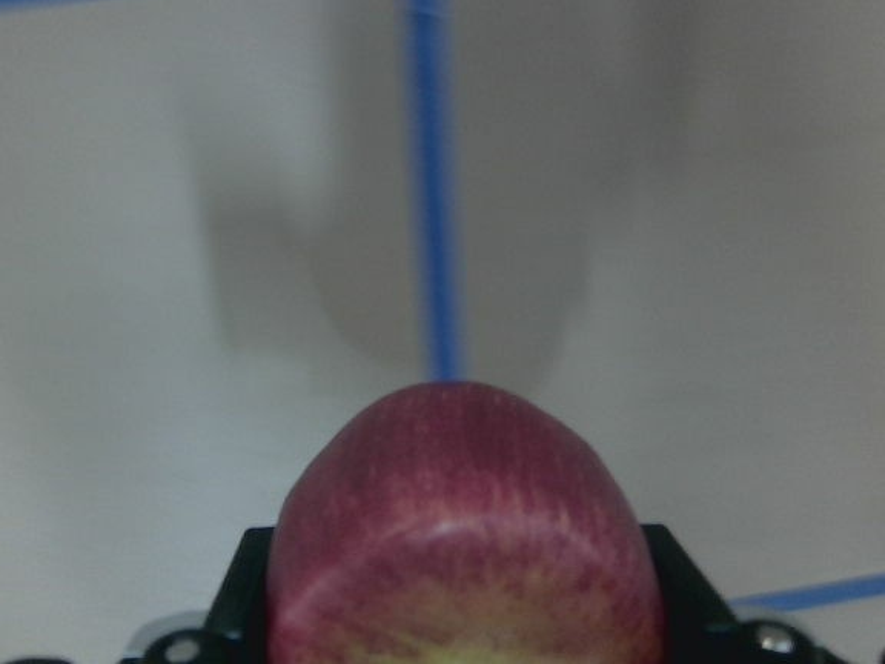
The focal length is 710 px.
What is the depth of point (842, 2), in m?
0.201
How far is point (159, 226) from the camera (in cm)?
20.5
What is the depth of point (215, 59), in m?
0.192
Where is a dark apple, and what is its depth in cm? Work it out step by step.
Pixel: (457, 532)
Edges: (278, 523), (636, 523)
Span in the image = 636 - 278 = 358 px
True span: about 6.7 cm
Distance = focal length * true span / span in the image = 710 * 6.7 / 358 = 13.3 cm
